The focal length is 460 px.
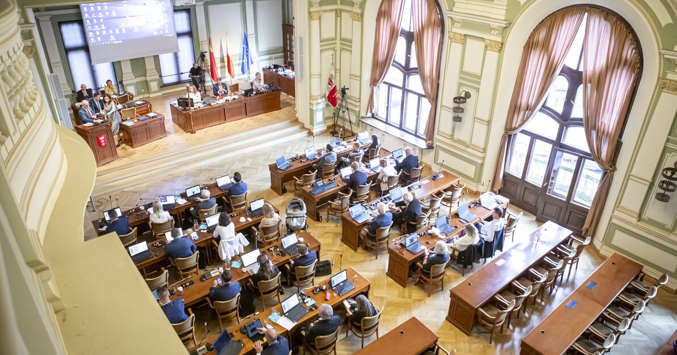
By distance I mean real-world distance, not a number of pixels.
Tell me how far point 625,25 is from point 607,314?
5036mm

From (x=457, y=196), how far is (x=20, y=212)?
9602mm

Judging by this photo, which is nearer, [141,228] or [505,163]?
[141,228]

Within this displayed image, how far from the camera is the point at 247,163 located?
12.8m

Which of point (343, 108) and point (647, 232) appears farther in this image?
point (343, 108)

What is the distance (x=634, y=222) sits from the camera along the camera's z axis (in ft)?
28.5

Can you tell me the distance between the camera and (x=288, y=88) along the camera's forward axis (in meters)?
16.6

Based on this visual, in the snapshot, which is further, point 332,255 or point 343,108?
point 343,108

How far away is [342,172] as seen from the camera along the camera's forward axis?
10594 mm

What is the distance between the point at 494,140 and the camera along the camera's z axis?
1067 cm

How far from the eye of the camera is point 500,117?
10.4 m

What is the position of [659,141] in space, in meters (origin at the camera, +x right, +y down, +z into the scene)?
(5.60, -0.63, 7.96)

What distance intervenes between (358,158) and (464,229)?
12.1ft

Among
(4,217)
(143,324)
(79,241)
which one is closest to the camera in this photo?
(4,217)

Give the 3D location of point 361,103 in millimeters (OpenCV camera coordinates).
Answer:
(706, -2265, 13984)

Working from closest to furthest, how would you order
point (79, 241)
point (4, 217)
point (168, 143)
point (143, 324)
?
1. point (4, 217)
2. point (143, 324)
3. point (79, 241)
4. point (168, 143)

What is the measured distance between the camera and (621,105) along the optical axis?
8.49 m

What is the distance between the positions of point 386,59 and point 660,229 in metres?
7.69

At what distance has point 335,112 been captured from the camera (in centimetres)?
1464

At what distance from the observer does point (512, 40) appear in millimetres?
9594

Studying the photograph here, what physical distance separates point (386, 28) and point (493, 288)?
796 cm

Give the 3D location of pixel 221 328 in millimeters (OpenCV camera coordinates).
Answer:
(-1912, 2465, 7465)

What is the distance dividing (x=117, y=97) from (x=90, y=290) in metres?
13.5
